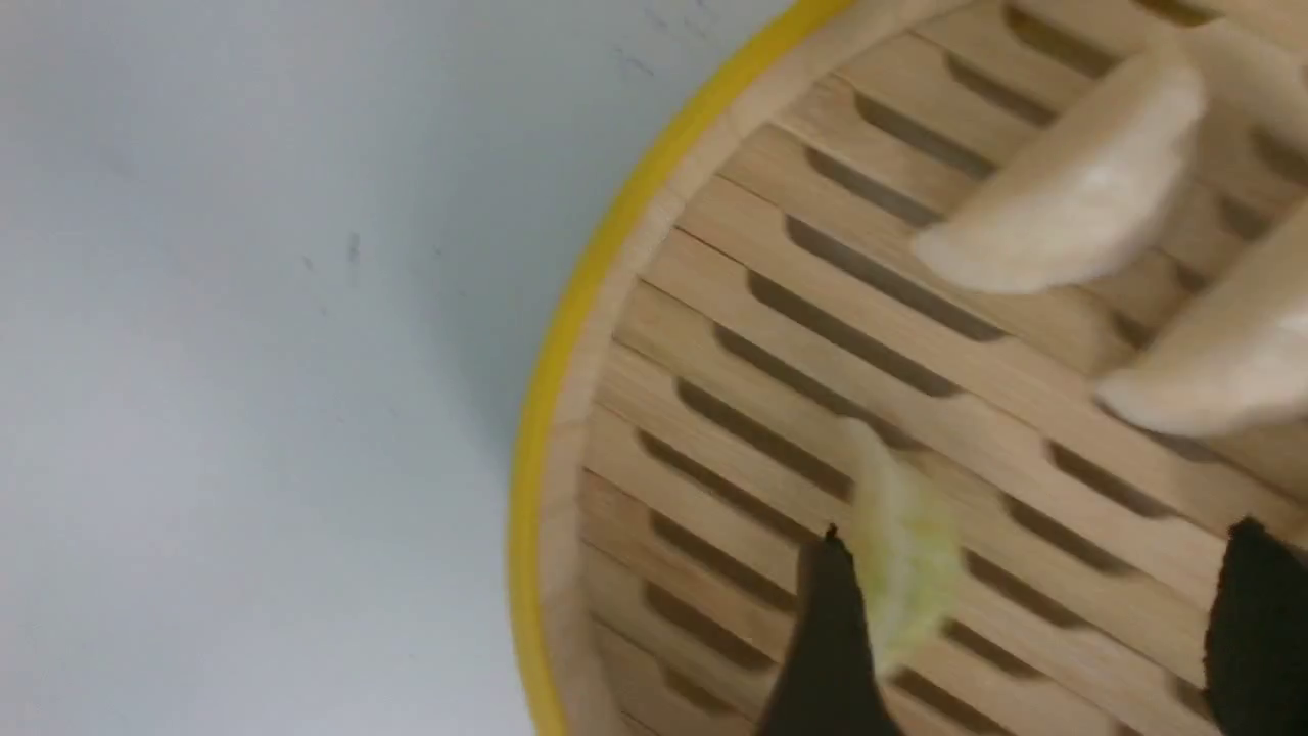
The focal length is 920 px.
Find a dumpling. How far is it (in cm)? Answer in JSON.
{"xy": [1069, 208], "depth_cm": 17.0}
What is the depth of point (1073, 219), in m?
0.17
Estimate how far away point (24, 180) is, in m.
0.28
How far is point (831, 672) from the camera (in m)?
0.09
